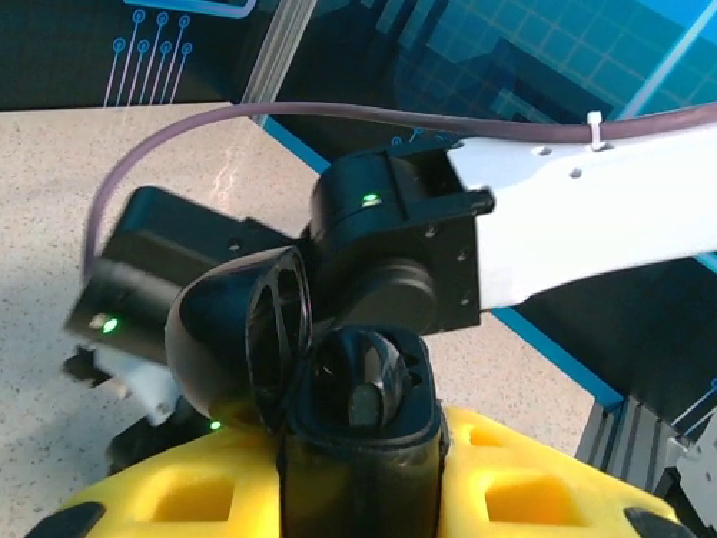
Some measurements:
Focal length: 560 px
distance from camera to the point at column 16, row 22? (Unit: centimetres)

56.2 centimeters.

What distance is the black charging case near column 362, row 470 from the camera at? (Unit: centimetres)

6.5 centimeters.

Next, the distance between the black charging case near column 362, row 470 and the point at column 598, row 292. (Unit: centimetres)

approx 75.7 centimeters

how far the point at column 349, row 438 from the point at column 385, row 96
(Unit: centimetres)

Somewhere around 82.1 centimeters.

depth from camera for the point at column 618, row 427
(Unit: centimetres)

It's 70.9 centimeters away.

